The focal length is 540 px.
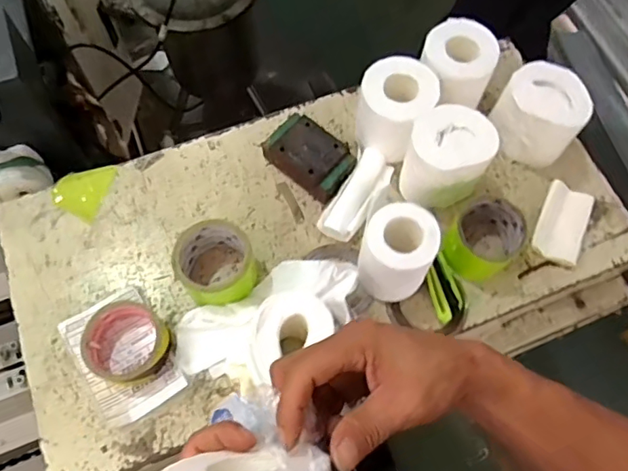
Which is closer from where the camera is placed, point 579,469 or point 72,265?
point 579,469

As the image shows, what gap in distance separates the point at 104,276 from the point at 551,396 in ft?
1.74

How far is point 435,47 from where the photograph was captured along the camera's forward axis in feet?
2.25

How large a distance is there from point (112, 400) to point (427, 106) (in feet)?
1.66

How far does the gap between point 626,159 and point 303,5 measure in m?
1.68

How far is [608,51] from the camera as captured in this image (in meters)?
1.68

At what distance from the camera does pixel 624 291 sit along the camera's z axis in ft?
2.52

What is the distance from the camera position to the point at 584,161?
0.74 metres

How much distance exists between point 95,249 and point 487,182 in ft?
1.71

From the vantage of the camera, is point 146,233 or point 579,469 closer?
point 579,469

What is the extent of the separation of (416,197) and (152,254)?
1.129 feet

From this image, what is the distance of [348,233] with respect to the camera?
0.68m

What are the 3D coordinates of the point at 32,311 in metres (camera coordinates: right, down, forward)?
(-0.343, 0.092, 0.656)

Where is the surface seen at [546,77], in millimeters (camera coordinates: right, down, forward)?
(288, -195, 666)

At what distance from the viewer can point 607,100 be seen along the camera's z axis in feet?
5.55

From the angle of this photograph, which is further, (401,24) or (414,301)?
(401,24)

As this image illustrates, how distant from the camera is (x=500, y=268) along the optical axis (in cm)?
69.3

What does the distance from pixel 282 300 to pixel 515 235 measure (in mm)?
304

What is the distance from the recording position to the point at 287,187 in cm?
72.3

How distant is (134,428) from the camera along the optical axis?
60.6 centimetres

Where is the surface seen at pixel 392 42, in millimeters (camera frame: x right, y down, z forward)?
(337, -830, 2314)

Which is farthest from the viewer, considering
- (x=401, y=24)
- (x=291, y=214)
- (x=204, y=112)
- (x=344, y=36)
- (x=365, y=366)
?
(x=344, y=36)

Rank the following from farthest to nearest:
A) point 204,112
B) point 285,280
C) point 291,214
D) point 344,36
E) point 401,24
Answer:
point 344,36 > point 401,24 > point 204,112 > point 291,214 > point 285,280
